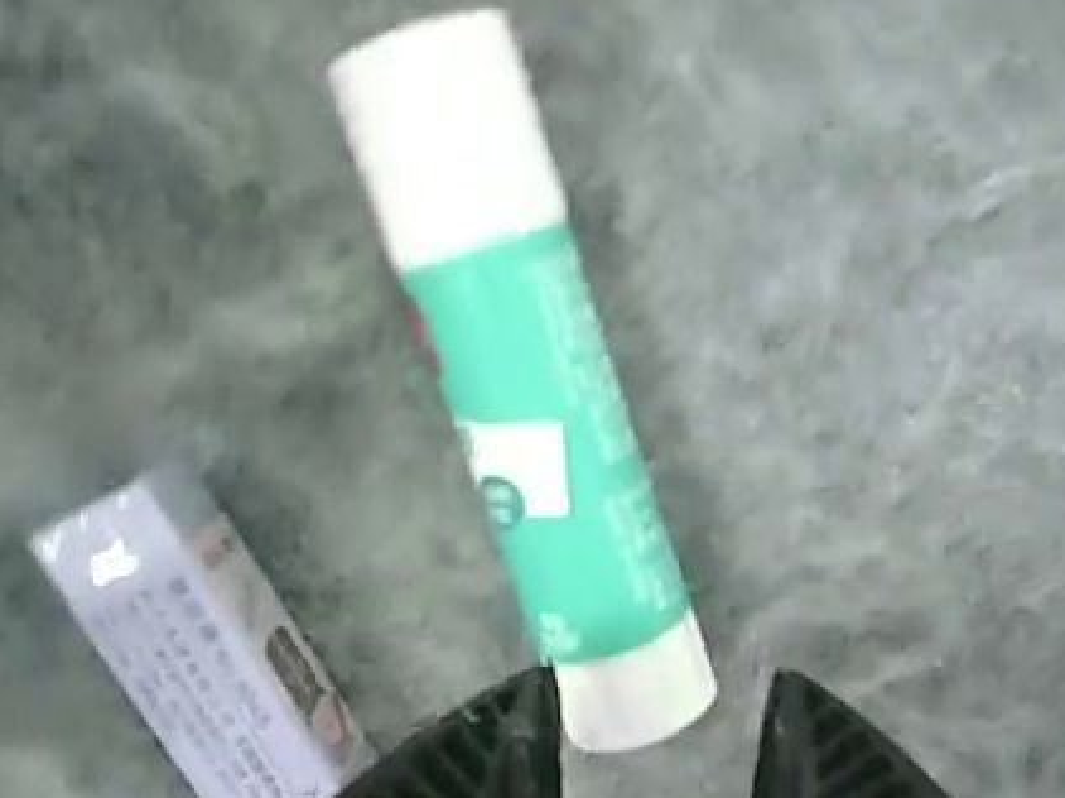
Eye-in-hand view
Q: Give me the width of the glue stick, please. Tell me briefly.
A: In reality, the glue stick is 19 millimeters wide.
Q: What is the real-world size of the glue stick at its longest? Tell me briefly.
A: The estimated length of the glue stick is 85 millimeters.
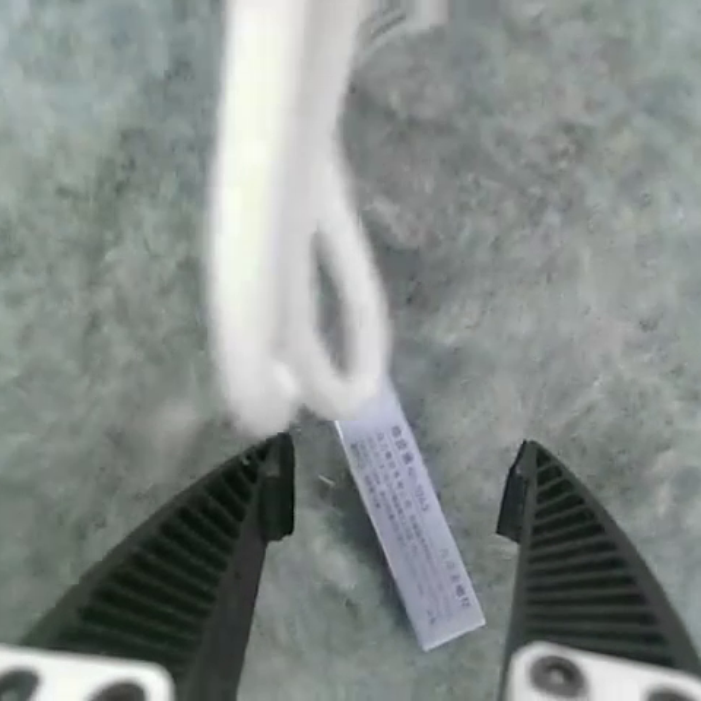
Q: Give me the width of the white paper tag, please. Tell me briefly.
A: In reality, the white paper tag is 16 millimeters wide.
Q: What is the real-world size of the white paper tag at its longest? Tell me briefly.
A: The estimated length of the white paper tag is 58 millimeters.
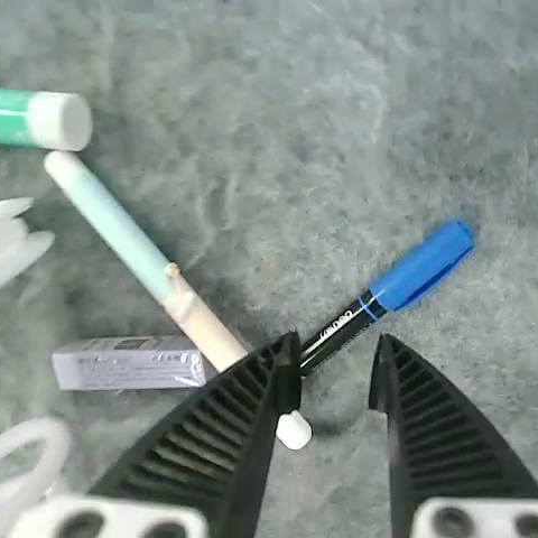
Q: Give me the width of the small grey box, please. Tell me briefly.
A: In reality, the small grey box is 21 millimeters wide.
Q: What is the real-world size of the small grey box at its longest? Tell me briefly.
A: The estimated length of the small grey box is 61 millimeters.
